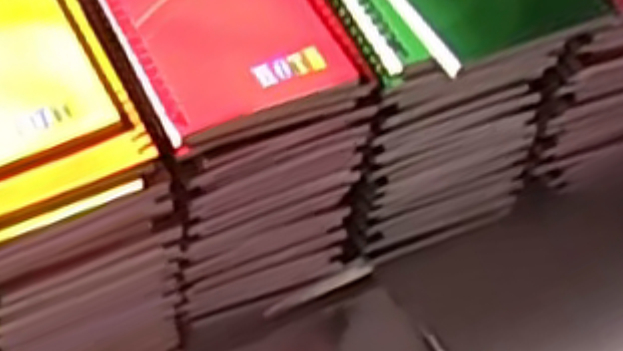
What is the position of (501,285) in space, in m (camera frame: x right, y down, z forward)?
(0.094, 0.055, 0.624)

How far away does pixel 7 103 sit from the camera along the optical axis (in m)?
0.484

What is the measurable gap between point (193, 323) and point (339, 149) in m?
0.115

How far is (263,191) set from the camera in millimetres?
536

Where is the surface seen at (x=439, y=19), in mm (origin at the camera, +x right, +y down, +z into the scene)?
(53, -66, 520)

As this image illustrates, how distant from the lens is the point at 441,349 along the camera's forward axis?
0.590m

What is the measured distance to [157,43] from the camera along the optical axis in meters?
0.509

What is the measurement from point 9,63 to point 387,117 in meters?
0.166

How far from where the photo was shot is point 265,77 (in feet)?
1.653

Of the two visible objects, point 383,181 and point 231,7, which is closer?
point 231,7

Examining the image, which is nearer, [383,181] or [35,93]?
[35,93]

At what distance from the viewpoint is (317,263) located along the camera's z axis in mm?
603

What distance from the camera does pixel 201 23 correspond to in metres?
0.515

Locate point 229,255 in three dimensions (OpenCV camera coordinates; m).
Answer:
(-0.038, 0.037, 0.562)

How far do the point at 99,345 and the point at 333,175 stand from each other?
0.433 feet

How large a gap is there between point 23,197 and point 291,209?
0.141 metres

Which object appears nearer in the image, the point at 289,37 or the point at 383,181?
the point at 289,37

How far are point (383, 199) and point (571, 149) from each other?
110 millimetres

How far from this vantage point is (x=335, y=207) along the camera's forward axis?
1.892 ft

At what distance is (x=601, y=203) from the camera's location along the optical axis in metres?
0.648
